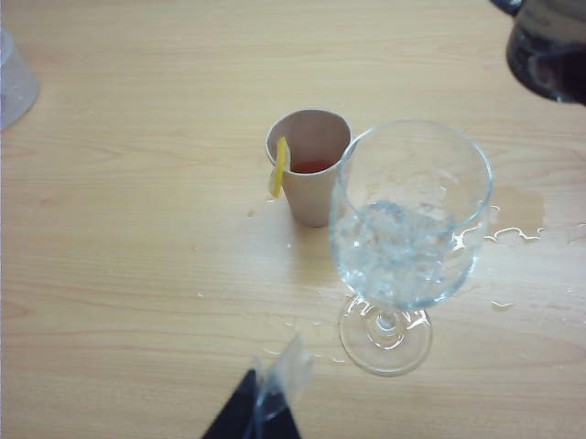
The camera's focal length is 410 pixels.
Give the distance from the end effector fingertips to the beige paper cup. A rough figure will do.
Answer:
I'd put it at 310 mm.
